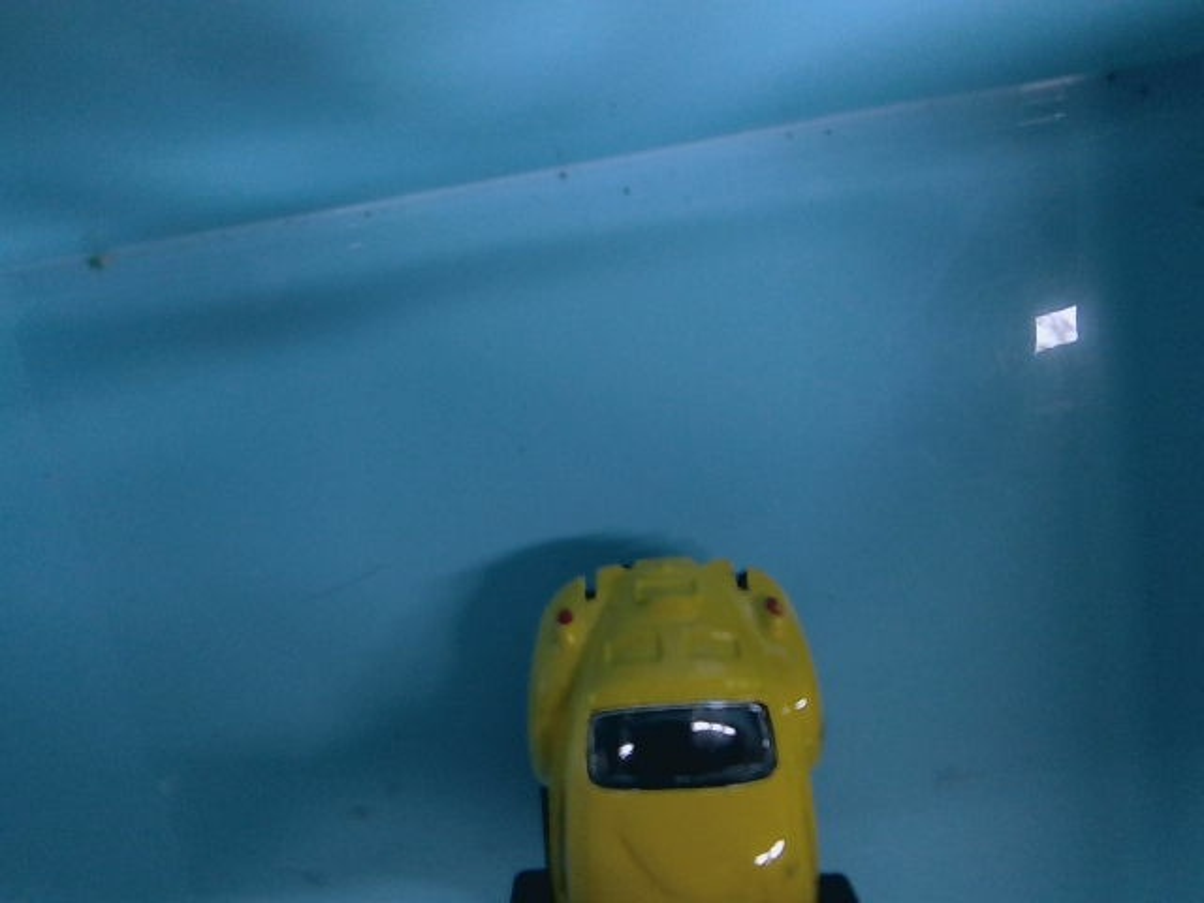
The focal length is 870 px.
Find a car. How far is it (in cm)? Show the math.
Position in the image: (674, 725)
Edges: (529, 730), (823, 730)
Size in pixels = 823 - 529 = 294 px
Physical size ≈ 4.3 cm
Distance = focal length × physical size / size in pixels = 870 × 4.3 / 294 = 12.7 cm
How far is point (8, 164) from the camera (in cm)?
12.9
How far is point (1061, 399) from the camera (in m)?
0.160
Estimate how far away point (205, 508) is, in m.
0.164
